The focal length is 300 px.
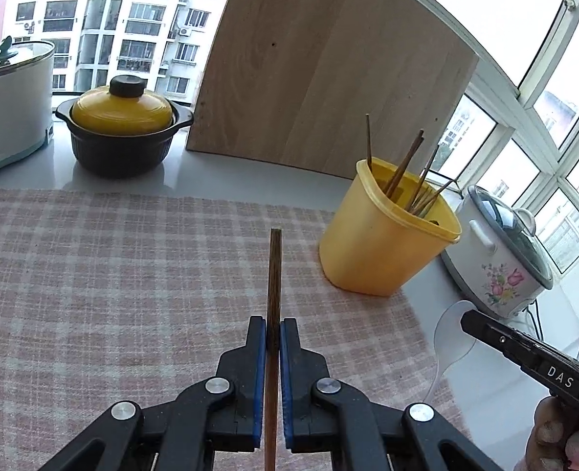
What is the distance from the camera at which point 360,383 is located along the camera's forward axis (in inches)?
11.53

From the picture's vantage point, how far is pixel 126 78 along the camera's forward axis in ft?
1.036

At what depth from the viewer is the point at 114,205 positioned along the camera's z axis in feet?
1.051

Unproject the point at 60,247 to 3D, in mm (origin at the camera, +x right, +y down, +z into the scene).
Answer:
(-239, 9, 250)

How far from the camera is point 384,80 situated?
0.502 metres

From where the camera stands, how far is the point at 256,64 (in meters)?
0.414

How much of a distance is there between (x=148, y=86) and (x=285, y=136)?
0.288m

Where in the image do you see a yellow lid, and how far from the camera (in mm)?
(122, 131), 310 mm

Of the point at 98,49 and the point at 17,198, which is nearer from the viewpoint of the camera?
the point at 17,198

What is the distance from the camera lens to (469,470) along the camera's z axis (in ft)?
0.144

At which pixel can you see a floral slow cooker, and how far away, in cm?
(499, 254), 42.6 cm

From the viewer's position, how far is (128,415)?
0.058 metres

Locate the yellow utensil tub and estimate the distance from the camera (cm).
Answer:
[382,244], 31.9 cm

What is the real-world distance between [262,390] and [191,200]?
342 mm

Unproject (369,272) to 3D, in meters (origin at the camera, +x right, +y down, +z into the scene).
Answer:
(0.097, 0.044, 0.356)

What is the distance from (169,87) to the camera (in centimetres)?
50.6

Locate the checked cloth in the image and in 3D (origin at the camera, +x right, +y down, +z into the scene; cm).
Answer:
(74,308), at (-19.5, 6.4, 21.8)

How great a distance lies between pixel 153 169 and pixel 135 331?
10.01 inches

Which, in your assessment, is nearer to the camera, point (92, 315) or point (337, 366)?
point (92, 315)

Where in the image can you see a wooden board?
(318, 63)

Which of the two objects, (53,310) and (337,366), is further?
(337,366)

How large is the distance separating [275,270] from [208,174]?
346 millimetres

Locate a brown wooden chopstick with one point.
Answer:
(273,273)
